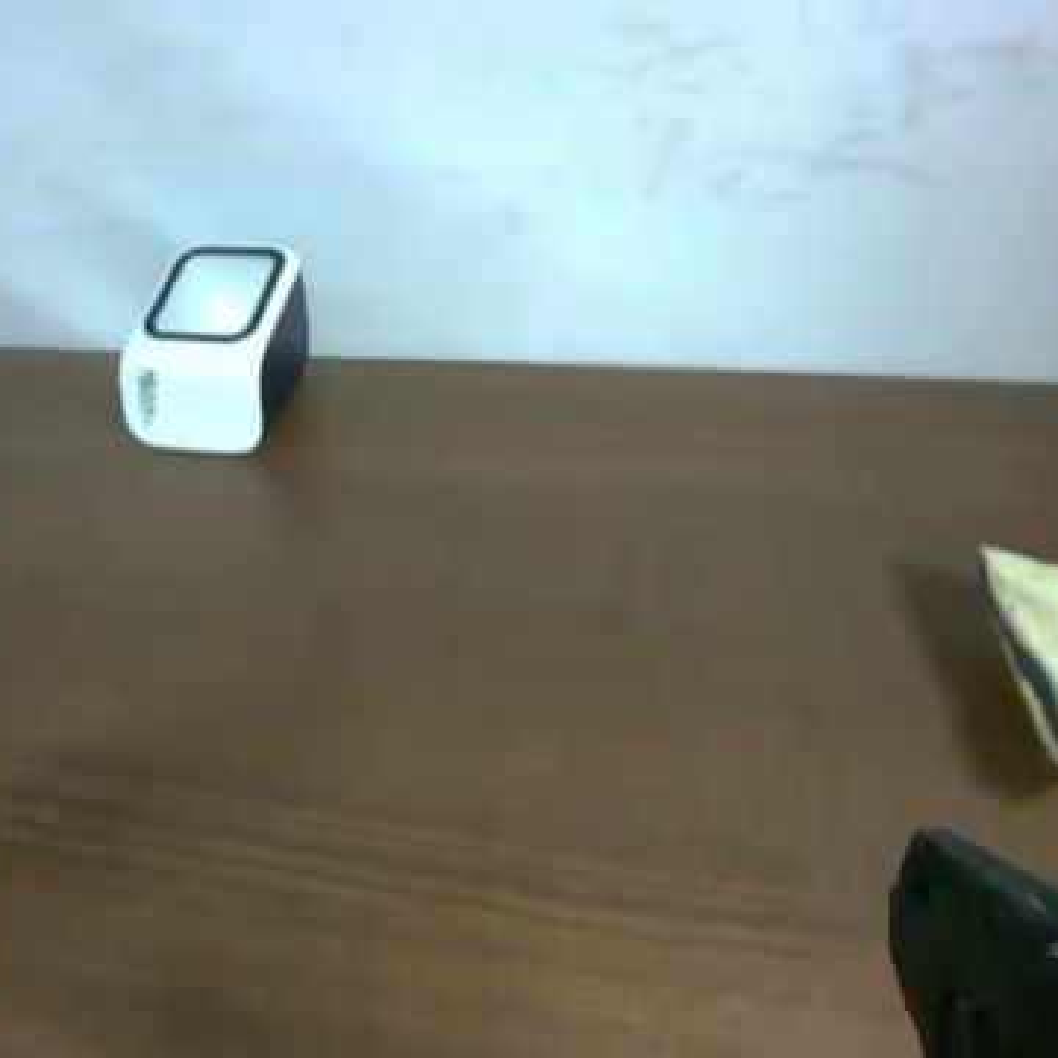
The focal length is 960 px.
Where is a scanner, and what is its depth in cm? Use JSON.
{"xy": [216, 348], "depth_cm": 55.6}
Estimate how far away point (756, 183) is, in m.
0.573
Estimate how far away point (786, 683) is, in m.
0.403
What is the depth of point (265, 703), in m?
0.408
